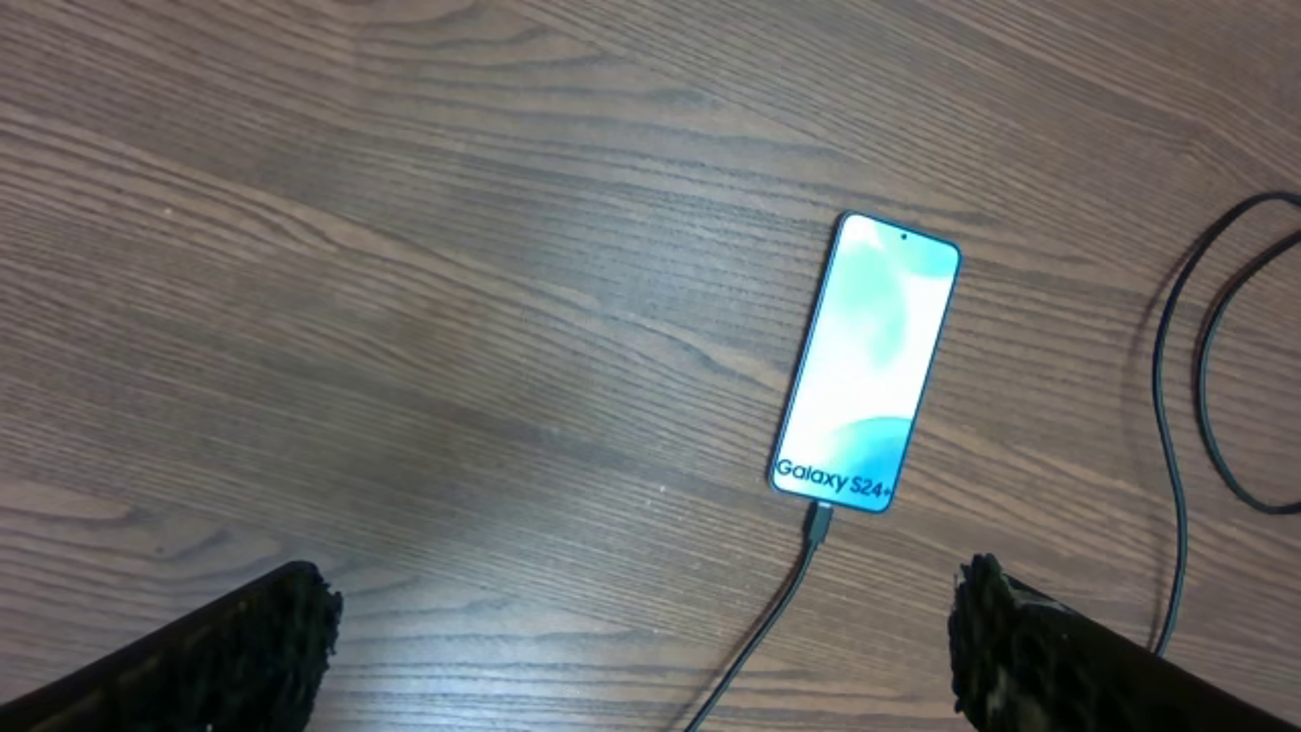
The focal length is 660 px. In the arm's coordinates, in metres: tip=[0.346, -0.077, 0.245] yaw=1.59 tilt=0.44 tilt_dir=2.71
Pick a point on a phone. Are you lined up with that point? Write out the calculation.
Phone: pixel (891, 267)
Spot straight below the gripper: (551, 399)
Gap right in the picture ≈ 0.183 m
Gap up in the picture ≈ 0.072 m
Picture right, in the arm's axes = (cos(yaw), sin(yaw)) = (cos(1.59), sin(1.59)) = (-0.019, 1.000)
Picture up, in the arm's axes = (-sin(yaw), cos(yaw)) = (-1.000, -0.019)
Move = gap right × picture right + gap up × picture up = 0.183 × (-0.019, 1.000) + 0.072 × (-1.000, -0.019) = (-0.075, 0.182) m
Goal = tip + move = (0.346, -0.077) + (-0.075, 0.182) = (0.271, 0.105) m
Distance to move = √((-0.075)² + 0.182²) = 0.197 m
Lined up (within 0.02 m)? 0.197 ≥ 0.02, so no
